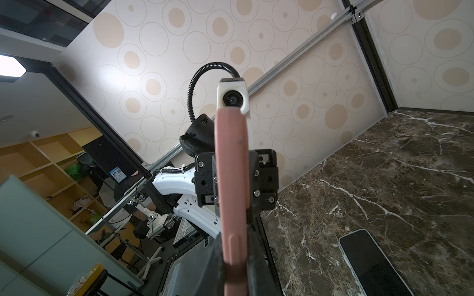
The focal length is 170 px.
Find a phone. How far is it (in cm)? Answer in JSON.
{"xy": [381, 281], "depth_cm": 33.7}
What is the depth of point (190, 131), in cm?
27.5
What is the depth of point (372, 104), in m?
0.744
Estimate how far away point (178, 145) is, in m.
0.701
